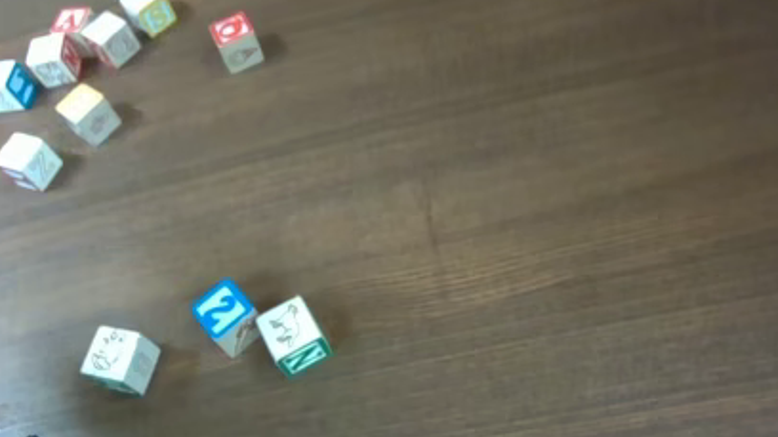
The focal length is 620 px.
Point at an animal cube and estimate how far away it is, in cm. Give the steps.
Pixel: (296, 340)
Endpoints: (276, 308), (309, 366)
Span in pixels = sqrt((309 - 276)^2 + (366 - 308)^2) = 67 px
Actual span ≈ 3.9 cm
Depth = focal length * actual span / span in pixels = 620 * 3.9 / 67 = 36.1 cm
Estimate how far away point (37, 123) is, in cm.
51.7
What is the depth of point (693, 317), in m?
0.34
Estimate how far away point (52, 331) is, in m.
0.41
